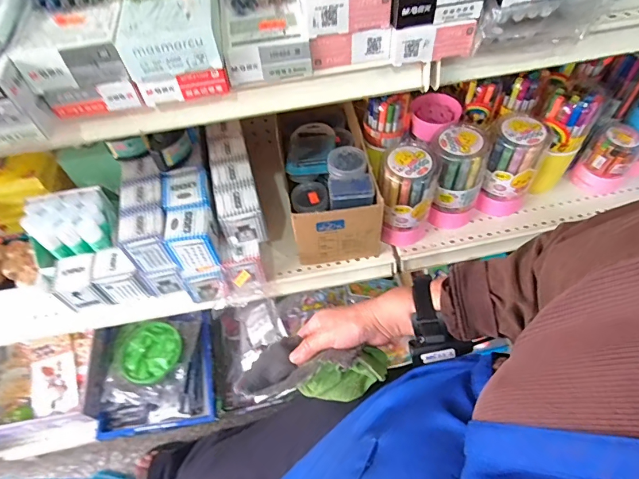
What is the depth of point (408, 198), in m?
0.55
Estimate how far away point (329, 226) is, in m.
0.58
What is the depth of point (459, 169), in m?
0.56
